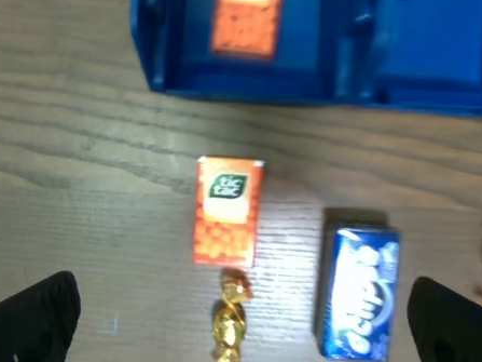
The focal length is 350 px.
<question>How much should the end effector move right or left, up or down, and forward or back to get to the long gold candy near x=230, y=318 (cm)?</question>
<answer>Left 0.9 cm, then down 10.0 cm, then forward 7.7 cm.</answer>
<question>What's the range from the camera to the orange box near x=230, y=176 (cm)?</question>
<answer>20.2 cm.</answer>
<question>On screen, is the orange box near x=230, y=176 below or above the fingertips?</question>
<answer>Above.</answer>
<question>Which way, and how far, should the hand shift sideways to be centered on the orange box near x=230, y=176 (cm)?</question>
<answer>Left 1.1 cm.</answer>
